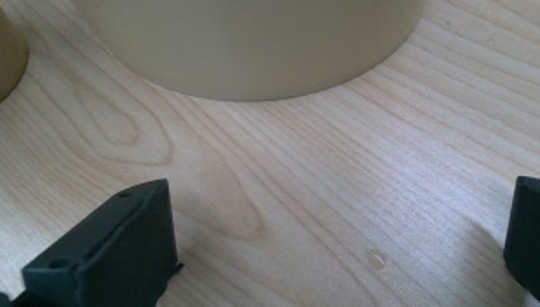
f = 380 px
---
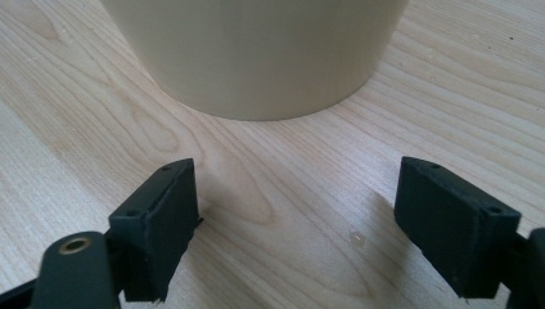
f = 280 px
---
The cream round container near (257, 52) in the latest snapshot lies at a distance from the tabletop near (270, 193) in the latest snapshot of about 5.2 cm.
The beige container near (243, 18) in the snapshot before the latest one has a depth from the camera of 9.6 cm.
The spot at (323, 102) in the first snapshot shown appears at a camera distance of 12.3 cm.
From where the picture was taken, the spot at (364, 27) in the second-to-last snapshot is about 10.9 cm away.
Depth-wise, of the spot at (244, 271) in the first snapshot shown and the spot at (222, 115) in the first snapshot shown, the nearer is the spot at (244, 271) in the first snapshot shown.
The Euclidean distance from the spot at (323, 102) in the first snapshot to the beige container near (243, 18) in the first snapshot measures 4.0 cm.
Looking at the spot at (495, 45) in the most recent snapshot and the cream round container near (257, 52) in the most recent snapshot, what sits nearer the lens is the cream round container near (257, 52) in the most recent snapshot.
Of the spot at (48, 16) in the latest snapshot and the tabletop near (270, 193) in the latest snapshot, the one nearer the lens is the tabletop near (270, 193) in the latest snapshot.
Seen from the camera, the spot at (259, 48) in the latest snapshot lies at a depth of 9.0 cm.
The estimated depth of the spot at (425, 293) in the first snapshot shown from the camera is 9.1 cm.
